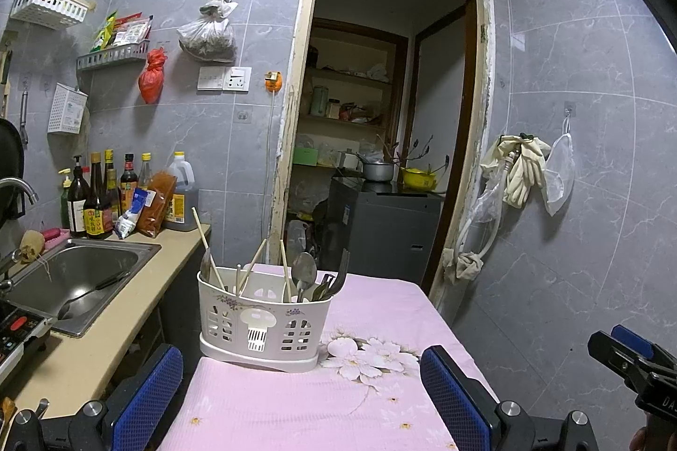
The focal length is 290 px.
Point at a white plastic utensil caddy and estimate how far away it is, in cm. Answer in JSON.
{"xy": [253, 328], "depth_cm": 37.7}
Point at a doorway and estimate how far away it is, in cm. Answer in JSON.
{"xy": [388, 51], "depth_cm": 176.0}
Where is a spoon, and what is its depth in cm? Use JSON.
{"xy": [117, 277], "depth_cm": 54.8}
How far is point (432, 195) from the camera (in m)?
1.404
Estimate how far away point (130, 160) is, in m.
0.800
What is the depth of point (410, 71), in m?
1.703
